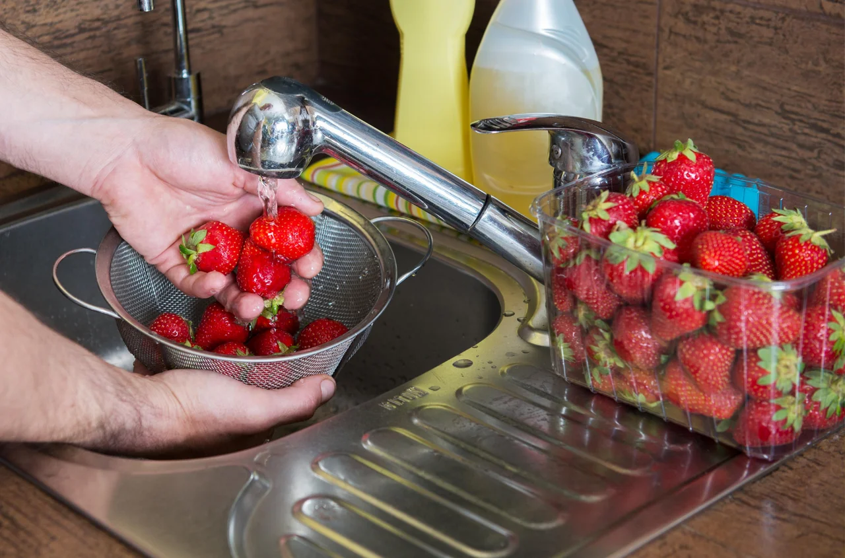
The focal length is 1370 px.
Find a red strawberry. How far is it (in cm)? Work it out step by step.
Location: (754, 319)
Edge pixels: (711, 313), (800, 325)
Size in pixels = √((800 - 711)² + (325 - 313)²) = 90 px
True size ≈ 4.8 cm
Depth = focal length × true size / size in pixels = 1370 × 4.8 / 90 = 73.1 cm
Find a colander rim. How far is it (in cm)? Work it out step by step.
Location: (347, 337)
Edge pixels: (106, 301), (395, 273)
Size in pixels = √((395 - 106)² + (301 - 273)²) = 290 px
True size ≈ 20.3 cm
Depth = focal length × true size / size in pixels = 1370 × 20.3 / 290 = 95.9 cm
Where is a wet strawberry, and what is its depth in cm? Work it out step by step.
Location: (768, 372)
Edge pixels: (733, 378), (803, 365)
Size in pixels = √((803 - 733)² + (378 - 365)²) = 71 px
True size ≈ 3.8 cm
Depth = focal length × true size / size in pixels = 1370 × 3.8 / 71 = 73.3 cm
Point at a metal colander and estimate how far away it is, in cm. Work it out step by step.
Location: (332, 298)
Edge pixels: (66, 296), (423, 263)
Size in pixels = √((423 - 66)² + (296 - 263)²) = 359 px
True size ≈ 25.6 cm
Depth = focal length × true size / size in pixels = 1370 × 25.6 / 359 = 97.7 cm
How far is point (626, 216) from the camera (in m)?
0.789
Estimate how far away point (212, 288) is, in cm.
95.5
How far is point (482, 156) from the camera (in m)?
1.057
